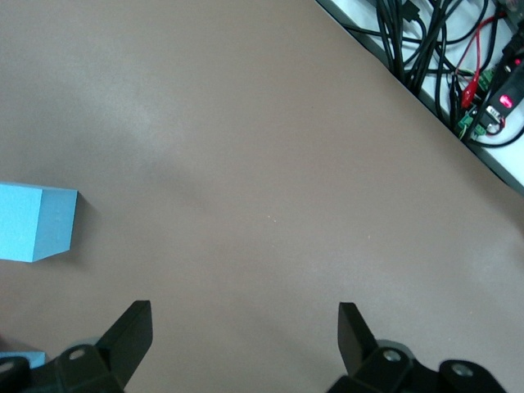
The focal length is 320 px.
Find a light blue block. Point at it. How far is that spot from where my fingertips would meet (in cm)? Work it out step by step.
Where the fingertips would meet: at (244, 320), depth ≈ 16.4 cm
Light blue block: at (37, 213), depth ≈ 25.3 cm
Ahead = object depth − fingertip depth = 25.3 − 16.4 = 8.9 cm
Right of the fingertips ≈ -17.2 cm
Down from the fingertips ≈ -5.2 cm
Straight-line distance = √(ahead² + right² + down²) = √(8.9² + (-17.2)² + (-5.2)²) = 20.1 cm
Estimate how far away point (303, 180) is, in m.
0.34
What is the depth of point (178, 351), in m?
0.33
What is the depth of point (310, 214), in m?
0.34
